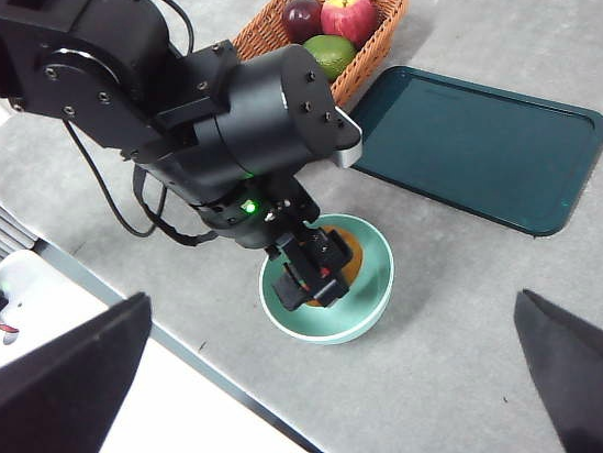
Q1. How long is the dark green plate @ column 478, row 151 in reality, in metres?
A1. 0.270 metres or so.

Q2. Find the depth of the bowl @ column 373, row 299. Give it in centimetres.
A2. Close to 43.3 centimetres.

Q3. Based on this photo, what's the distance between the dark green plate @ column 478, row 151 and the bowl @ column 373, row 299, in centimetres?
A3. About 20.6 centimetres.

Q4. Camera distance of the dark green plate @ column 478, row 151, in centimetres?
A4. It's about 53.0 centimetres away.

